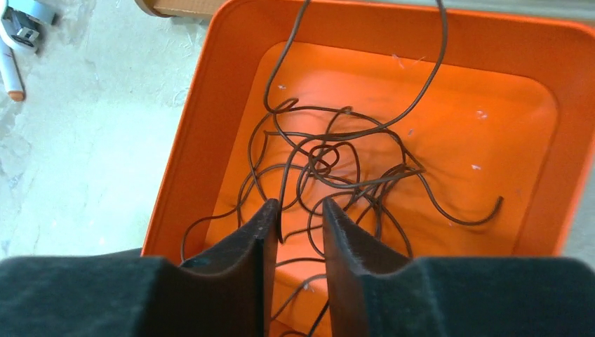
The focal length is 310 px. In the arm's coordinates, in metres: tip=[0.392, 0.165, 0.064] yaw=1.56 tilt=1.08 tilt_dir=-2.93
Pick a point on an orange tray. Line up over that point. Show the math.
Orange tray: pixel (497, 129)
Spot straight below the gripper: (330, 207)
Error right in the picture ≈ 0.096 m
Error up in the picture ≈ 0.040 m
Picture right, in the arm's axes = (cos(yaw), sin(yaw)) = (cos(1.56), sin(1.56)) = (0.011, 1.000)
Picture up, in the arm's axes = (-sin(yaw), cos(yaw)) = (-1.000, 0.011)
Move = error right × picture right + error up × picture up = 0.096 × (0.011, 1.000) + 0.040 × (-1.000, 0.011) = (-0.039, 0.096) m
Goal = tip + move = (0.392, 0.165) + (-0.039, 0.096) = (0.353, 0.261) m
Distance to move = √((-0.039)² + 0.096²) = 0.104 m
Lined up already (within 0.02 m)? 0.104 ≥ 0.02, so no
